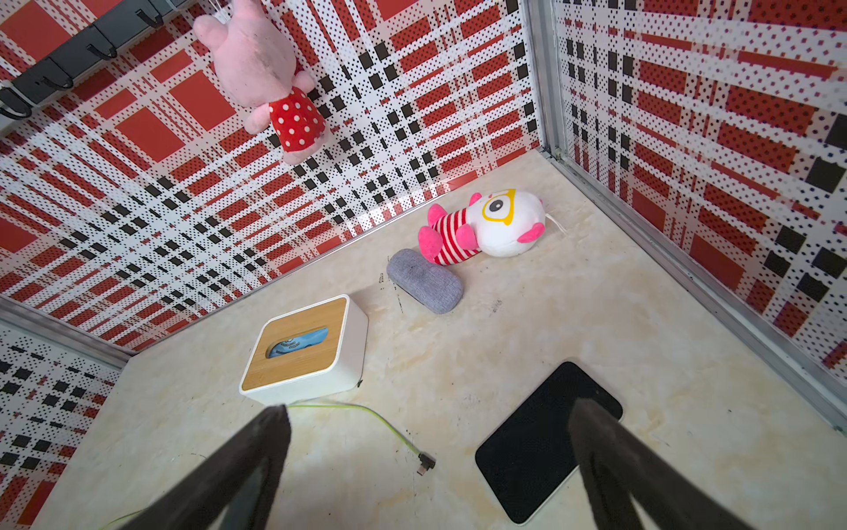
Operator: Sideways and up-down adjustment to point the claw at the plug seen at column 425, row 463? Reply in plain English.
Robot: To point right at the plug seen at column 425, row 463, I need to shift 0.002 meters left and 0.247 meters down.
Operator: Is the plug seen at column 425, row 463 beyond where the jaws end up after a 0.099 meters advance along their pointing direction?
Robot: Yes
